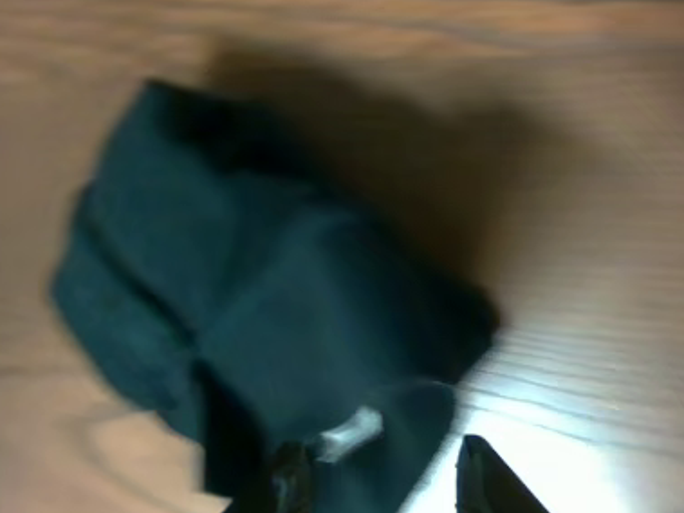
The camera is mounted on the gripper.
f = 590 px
Input: For the next grasp on the black fabric located at (262,318), shift left or shift right?
Output: Left
Input: How far past the fingertips, in the pointing direction, is the black fabric located at (262,318), in m?
Output: 0.118 m
